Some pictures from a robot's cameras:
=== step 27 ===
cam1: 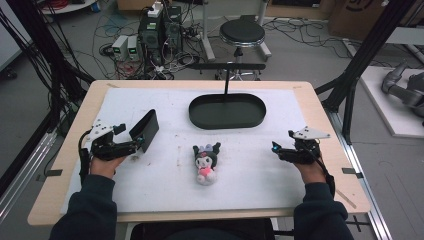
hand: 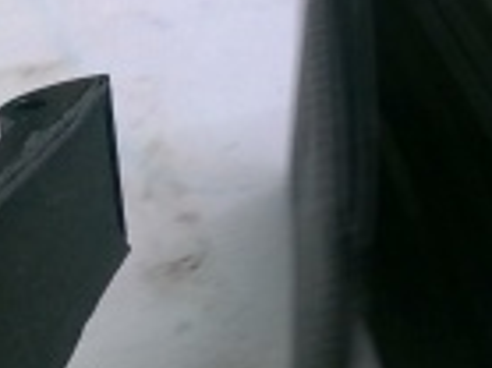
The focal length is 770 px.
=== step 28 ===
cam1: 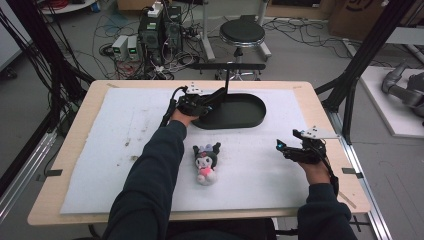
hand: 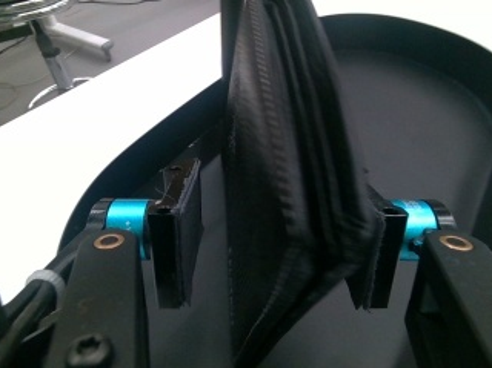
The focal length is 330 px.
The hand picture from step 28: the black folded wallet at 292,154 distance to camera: 8 centimeters
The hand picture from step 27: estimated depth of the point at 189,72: 27 centimeters
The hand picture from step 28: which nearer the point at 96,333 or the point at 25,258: The point at 96,333
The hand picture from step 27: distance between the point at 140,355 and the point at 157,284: 2 centimeters
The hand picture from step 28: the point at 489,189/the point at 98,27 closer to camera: The point at 489,189
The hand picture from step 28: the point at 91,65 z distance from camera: 141 centimeters
